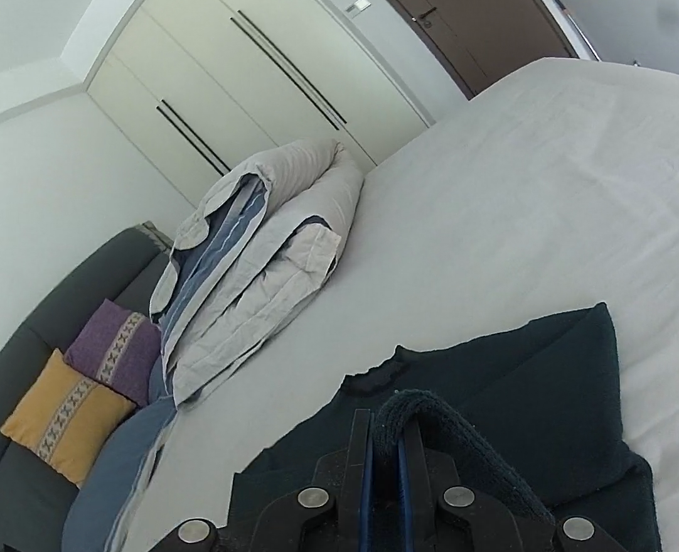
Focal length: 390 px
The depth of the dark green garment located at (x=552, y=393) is 0.26 m.
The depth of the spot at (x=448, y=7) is 2.17 m.
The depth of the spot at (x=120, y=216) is 2.17 m.
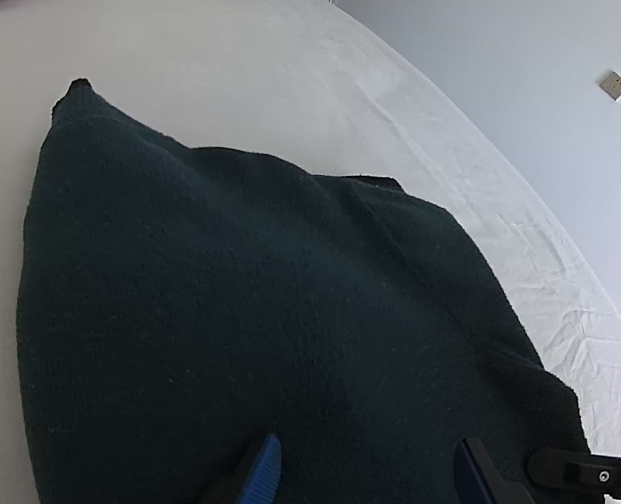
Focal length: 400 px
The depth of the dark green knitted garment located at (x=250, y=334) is 0.13 m.
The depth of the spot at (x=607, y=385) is 0.28 m.
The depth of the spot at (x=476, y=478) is 0.08 m.
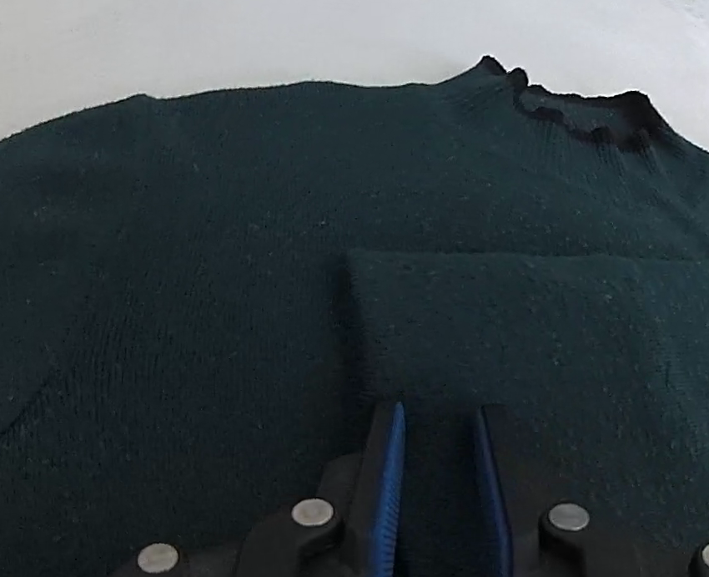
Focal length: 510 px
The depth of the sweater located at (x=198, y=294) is 0.13 m.
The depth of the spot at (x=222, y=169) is 0.16 m.
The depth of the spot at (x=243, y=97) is 0.18 m.
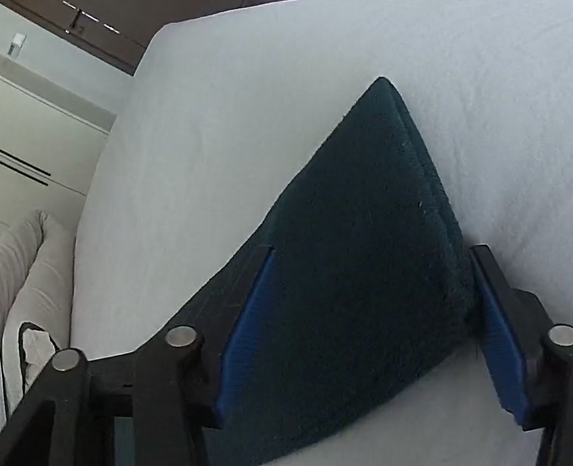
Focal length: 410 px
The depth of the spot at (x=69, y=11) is 2.22 m.
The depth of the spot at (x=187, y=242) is 0.35 m.
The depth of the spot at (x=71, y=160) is 2.23 m.
